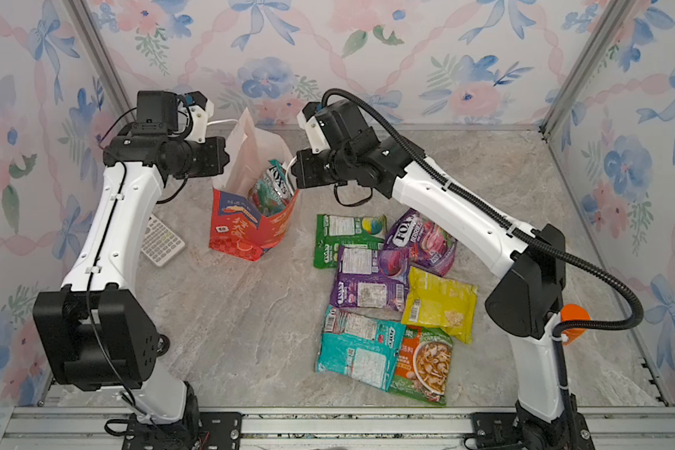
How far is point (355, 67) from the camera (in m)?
1.123
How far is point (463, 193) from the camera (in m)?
0.560
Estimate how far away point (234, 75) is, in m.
1.141
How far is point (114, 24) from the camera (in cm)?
102.1
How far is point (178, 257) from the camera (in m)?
0.974
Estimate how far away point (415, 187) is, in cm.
57.6
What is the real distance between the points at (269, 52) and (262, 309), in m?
0.614
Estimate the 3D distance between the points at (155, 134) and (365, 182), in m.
0.312
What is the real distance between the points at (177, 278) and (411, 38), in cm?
78.1
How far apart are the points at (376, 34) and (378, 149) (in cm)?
53.6
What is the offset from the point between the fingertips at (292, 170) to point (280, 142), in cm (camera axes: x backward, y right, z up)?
-1.4, -2.5, 5.4
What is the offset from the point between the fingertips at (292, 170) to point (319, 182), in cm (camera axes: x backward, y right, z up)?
8.9, 5.2, -2.3
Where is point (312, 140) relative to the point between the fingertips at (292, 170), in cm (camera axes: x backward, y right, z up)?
8.7, 4.0, 5.1
